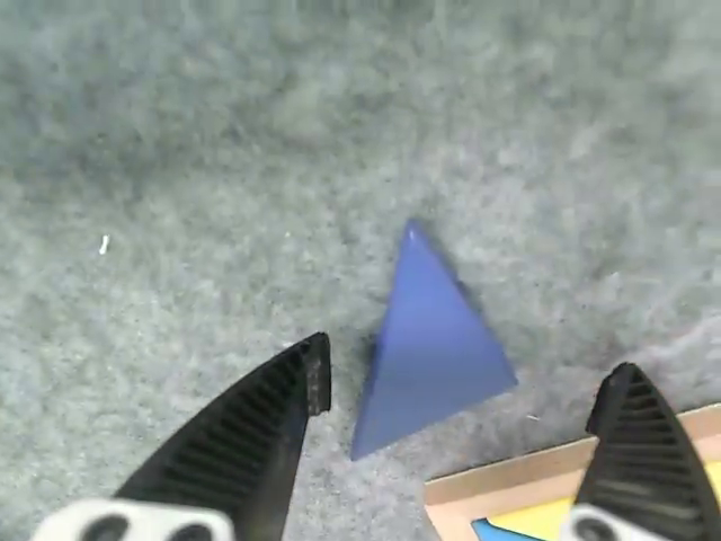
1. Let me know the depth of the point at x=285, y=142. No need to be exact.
approx. 11 cm
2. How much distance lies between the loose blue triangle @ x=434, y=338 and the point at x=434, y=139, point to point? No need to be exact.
approx. 4 cm
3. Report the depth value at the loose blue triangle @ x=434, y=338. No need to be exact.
approx. 12 cm
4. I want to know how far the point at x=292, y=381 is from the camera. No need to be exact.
approx. 11 cm
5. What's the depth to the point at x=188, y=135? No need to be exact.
approx. 10 cm
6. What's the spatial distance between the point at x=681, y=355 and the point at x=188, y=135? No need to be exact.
approx. 13 cm
